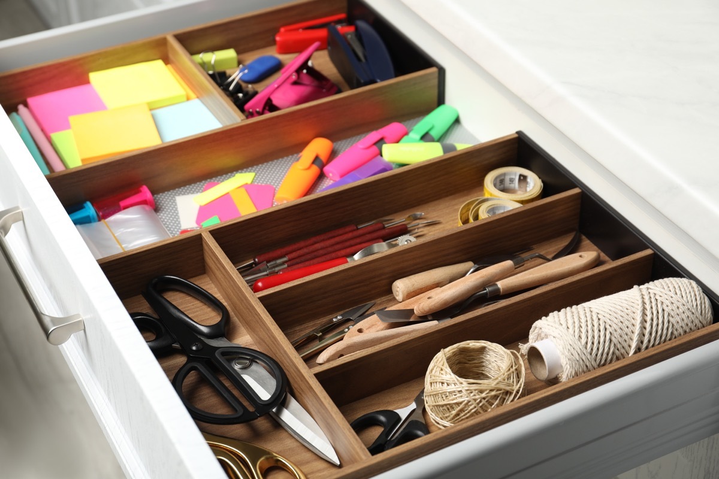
What is the true 3D distance from the spool of white rope located at (614, 327) to the sticky note located at (138, 85), in centimeters?
about 57.9 centimetres

What's the z-distance of the sticky note located at (138, 85) from the camera, in centimeters?
about 123.2 centimetres

In this image, which is closer: the spool of white rope located at (614, 327) or the surface at (287, 153)?
the spool of white rope located at (614, 327)

